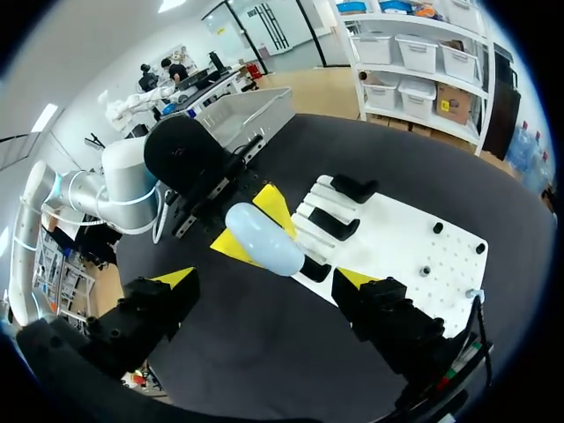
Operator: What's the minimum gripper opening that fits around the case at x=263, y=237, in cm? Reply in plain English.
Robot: The breadth of the case at x=263, y=237 is about 2.3 centimetres.
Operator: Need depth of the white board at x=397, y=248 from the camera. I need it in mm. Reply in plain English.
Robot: The distance from the camera to the white board at x=397, y=248 is 182 millimetres.
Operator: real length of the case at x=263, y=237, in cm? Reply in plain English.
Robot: In the real world, the longest dimension of the case at x=263, y=237 is about 5.7 centimetres.
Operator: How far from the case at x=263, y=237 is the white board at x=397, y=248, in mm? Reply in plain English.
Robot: Going straight from the white board at x=397, y=248 to the case at x=263, y=237 covers 178 millimetres.
